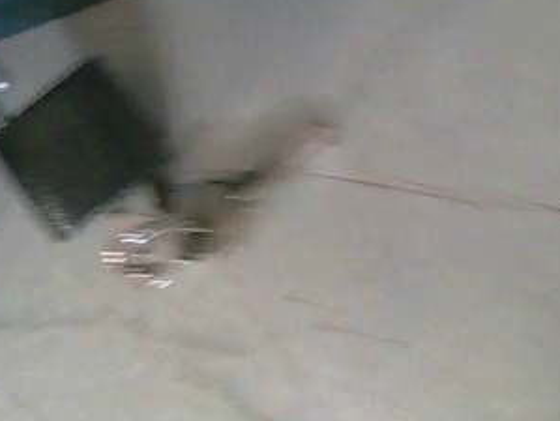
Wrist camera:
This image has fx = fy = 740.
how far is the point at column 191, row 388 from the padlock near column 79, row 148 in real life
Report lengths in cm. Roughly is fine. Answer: about 6 cm
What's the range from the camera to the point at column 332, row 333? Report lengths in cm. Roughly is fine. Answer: about 14 cm
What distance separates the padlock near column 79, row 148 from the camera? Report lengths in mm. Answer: about 155 mm
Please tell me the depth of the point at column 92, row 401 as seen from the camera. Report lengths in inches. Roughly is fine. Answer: about 7 in
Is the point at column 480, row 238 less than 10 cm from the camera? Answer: no
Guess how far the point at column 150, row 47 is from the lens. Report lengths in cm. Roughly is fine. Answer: about 17 cm
